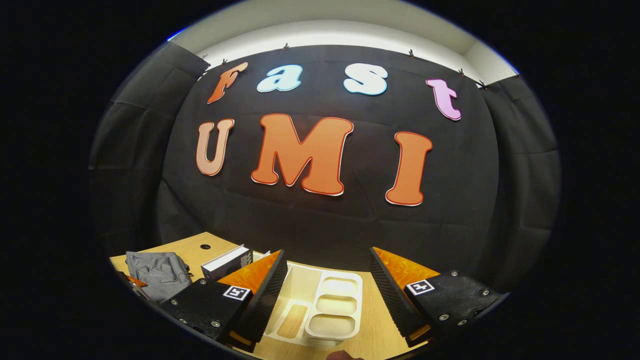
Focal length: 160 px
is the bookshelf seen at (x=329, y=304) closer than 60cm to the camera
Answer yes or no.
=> yes
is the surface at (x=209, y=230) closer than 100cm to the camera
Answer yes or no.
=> yes
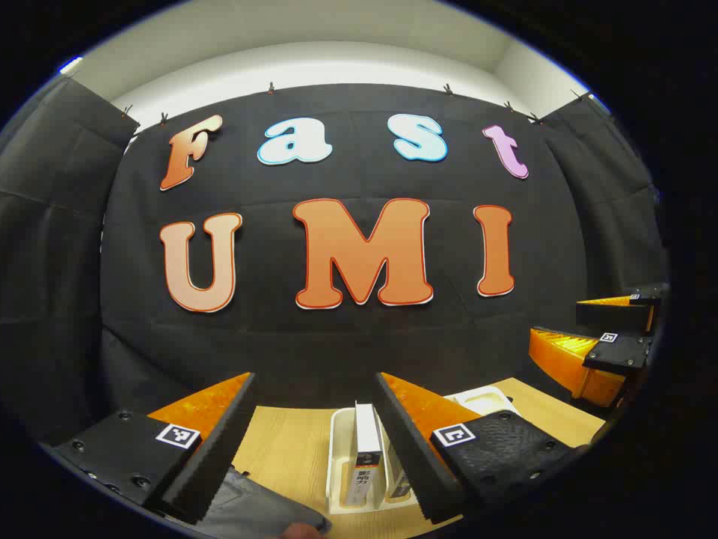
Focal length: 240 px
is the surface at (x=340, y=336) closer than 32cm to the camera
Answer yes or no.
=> no
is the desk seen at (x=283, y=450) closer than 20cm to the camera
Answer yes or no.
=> no
